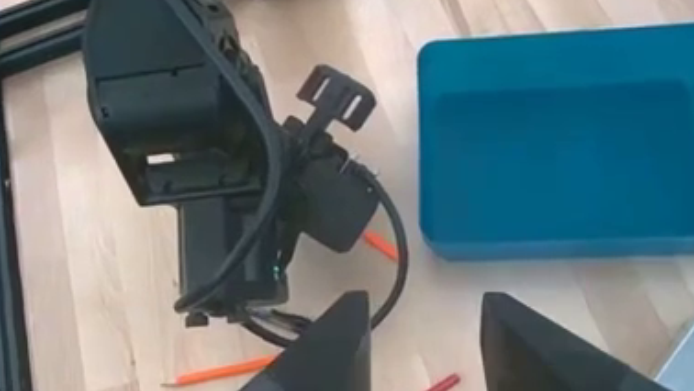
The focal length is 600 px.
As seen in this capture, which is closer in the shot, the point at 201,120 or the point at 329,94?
the point at 201,120

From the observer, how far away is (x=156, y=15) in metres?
0.284

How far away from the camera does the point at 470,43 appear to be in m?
0.521

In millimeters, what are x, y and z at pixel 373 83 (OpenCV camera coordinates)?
(27, -110, 598)

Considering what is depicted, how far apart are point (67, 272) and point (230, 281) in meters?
0.318

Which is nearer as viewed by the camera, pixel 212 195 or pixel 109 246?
pixel 212 195

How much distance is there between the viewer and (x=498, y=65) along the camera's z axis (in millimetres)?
546

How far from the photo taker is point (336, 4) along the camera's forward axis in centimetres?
64.4

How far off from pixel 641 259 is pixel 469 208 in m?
0.149

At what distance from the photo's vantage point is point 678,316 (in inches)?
17.99

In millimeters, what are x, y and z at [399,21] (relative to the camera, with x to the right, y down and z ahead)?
(55, -178, 622)

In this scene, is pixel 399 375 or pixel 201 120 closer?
pixel 201 120

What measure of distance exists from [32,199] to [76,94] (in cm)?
12.2

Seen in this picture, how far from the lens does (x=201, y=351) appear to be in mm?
517

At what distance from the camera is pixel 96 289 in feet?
1.836

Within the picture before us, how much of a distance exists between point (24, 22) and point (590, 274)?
0.642 m

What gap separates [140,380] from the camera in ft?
1.695

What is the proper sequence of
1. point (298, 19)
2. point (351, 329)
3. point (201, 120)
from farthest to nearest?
point (298, 19), point (201, 120), point (351, 329)

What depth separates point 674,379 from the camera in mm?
438

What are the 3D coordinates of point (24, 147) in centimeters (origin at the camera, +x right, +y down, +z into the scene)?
(-33.4, -4.9, 64.1)

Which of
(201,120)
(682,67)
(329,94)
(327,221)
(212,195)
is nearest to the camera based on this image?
(201,120)

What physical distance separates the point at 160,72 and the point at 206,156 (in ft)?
0.174

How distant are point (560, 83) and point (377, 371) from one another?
0.314m
